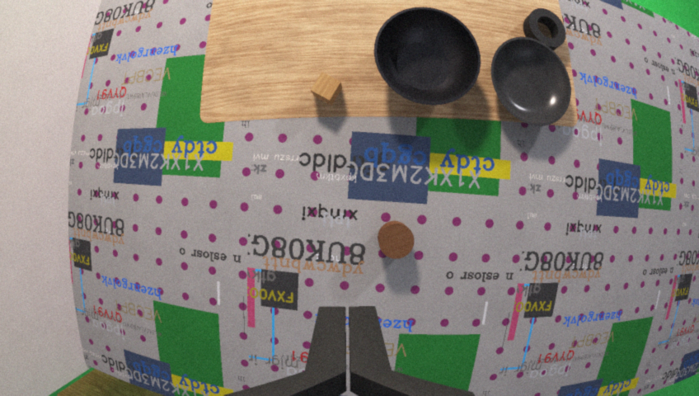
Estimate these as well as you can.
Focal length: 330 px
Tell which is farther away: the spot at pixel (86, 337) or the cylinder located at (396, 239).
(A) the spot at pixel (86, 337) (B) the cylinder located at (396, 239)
A
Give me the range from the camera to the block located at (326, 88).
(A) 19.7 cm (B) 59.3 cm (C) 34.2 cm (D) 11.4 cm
C
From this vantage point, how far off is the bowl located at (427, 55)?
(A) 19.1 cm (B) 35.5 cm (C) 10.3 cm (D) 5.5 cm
B
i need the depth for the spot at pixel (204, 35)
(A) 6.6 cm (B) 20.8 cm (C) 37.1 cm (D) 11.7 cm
C
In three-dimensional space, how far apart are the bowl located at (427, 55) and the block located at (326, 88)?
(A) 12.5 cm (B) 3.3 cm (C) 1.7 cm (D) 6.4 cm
A
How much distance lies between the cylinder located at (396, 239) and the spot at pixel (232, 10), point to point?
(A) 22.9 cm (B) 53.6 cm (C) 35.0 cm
C
